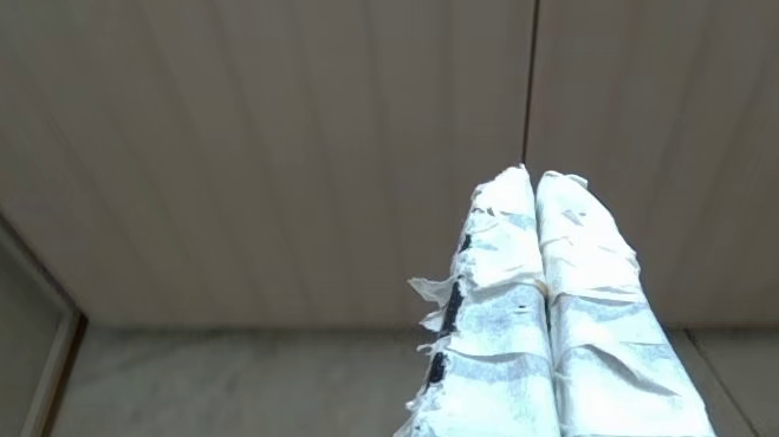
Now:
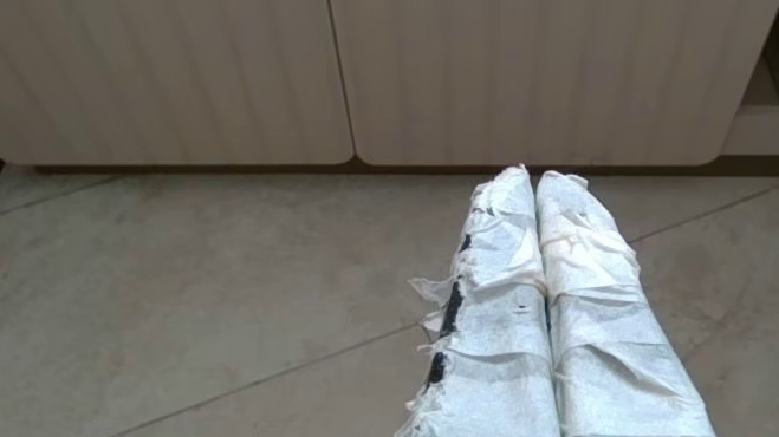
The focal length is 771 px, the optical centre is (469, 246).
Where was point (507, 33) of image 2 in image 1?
[726, 210]
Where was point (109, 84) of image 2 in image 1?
[237, 256]
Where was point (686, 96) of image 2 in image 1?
out of view
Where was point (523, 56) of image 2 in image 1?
[735, 229]
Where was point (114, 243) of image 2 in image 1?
[227, 418]
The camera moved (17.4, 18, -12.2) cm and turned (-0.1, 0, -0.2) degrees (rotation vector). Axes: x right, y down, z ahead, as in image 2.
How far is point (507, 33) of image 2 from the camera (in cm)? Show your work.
Match in image 1: (726, 210)
Lens distortion: small
Corrected for the turn = (726, 210) rotated by (0.1, 0, 0.2) degrees = (726, 210)
Parallax in x = 726 − 507 = 219 px
Pixels from centre = 726 − 469 = 257 px
Depth = (focal length × move right − pixels from centre × move ahead) / parallax = (771 × 17.4 − 257 × (-12.2)) / 219 = (13415.4 − (-3135.4)) / 219 = 16550.8 / 219 = 75.6 cm
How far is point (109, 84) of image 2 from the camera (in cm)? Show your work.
Match in image 1: (237, 256)
Lens distortion: small
Corrected for the turn = (237, 256) rotated by (0.1, 0, 0.2) degrees = (237, 254)
Parallax in y = 254 − 84 = 170 px
Pixels from centre = 254 − 246 = 8 px
Depth = (focal length × move down − pixels from centre × move ahead) / parallax = (771 × 18 − 8 × (-12.2)) / 170 = (13878 − (-97.6)) / 170 = 13975.6 / 170 = 82.2 cm
